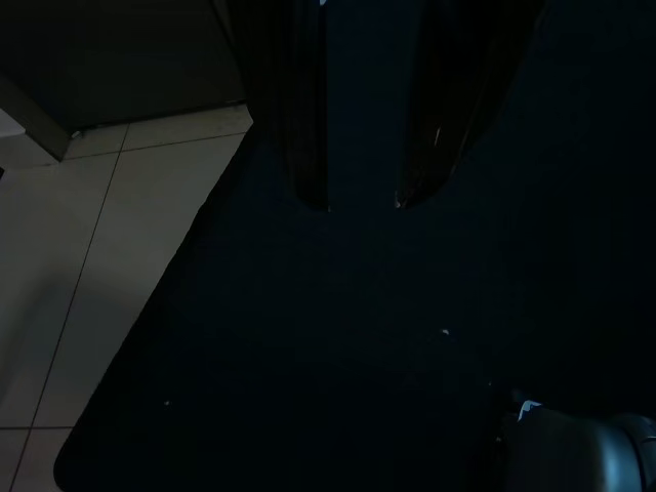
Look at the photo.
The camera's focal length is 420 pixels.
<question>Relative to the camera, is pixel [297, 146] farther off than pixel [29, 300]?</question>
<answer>no</answer>
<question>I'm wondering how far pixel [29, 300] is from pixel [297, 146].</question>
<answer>999 millimeters</answer>
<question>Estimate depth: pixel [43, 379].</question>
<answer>844 millimeters</answer>
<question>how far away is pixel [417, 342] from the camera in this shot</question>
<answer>350 millimeters</answer>
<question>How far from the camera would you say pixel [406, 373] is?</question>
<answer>341 millimeters</answer>
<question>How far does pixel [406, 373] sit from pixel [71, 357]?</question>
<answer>795 millimeters</answer>
